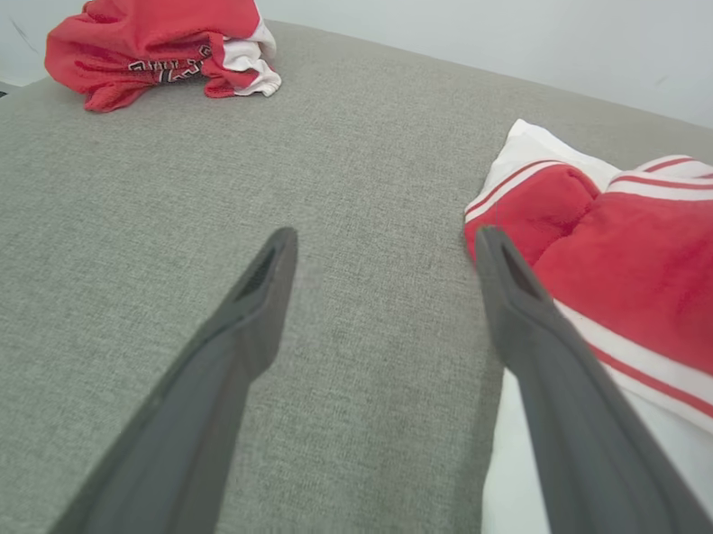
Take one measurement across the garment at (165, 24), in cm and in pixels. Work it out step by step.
True span ≈ 14.5 cm
Edge pixels: (47, 36), (259, 15)
Apparent span = √((259 − 47)² + (36 − 15)²) = 213 px
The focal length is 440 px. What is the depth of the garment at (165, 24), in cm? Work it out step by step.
Distance = focal length × true span ÷ apparent span = 440 × 14.5 ÷ 213 = 30.0 cm
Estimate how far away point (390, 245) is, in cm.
22.4
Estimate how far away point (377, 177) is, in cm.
26.0
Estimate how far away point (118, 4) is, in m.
0.278
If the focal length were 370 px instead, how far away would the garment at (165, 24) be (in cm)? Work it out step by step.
Distance = focal length × true span ÷ apparent span = 370 × 14.5 ÷ 213 = 25.2 cm
